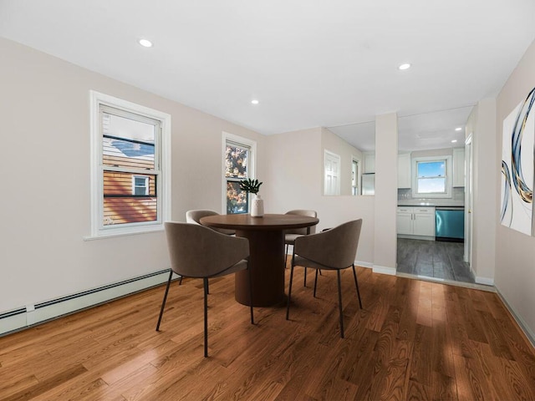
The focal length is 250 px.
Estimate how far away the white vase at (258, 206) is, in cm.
278.3
